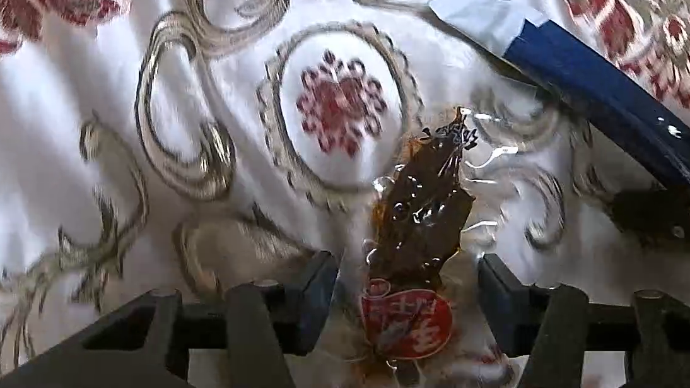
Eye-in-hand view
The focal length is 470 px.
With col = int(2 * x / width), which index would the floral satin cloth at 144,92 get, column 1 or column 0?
column 0
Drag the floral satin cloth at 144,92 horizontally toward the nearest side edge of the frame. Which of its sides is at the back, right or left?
right
